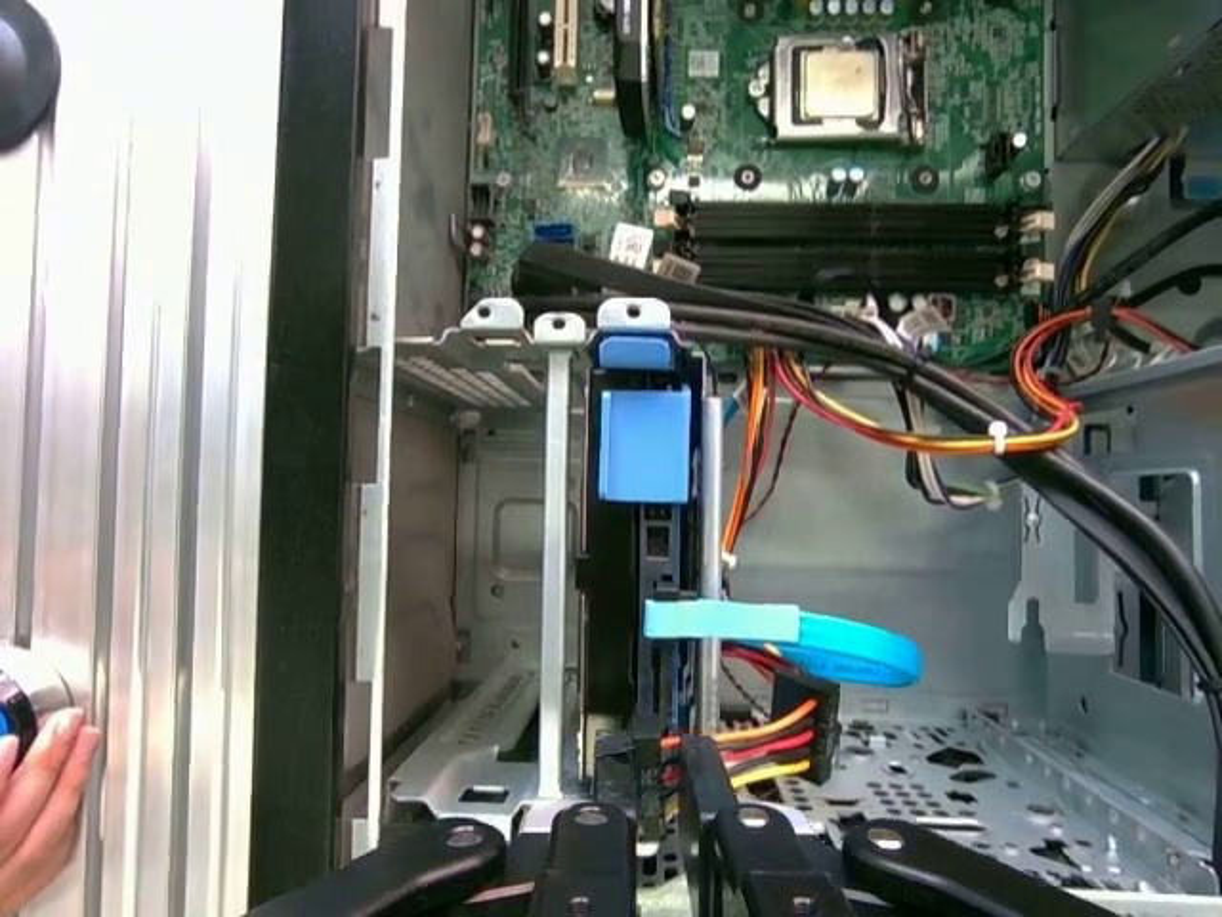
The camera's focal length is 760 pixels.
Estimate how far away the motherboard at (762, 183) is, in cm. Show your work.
Physical size ≈ 24.6 cm
Edges: (472, 183), (1043, 183)
Apparent size = 1043 - 472 = 571 px
Depth = focal length × physical size / apparent size = 760 × 24.6 / 571 = 32.7 cm
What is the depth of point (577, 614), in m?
0.188
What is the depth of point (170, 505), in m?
0.346
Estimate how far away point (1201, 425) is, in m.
0.227
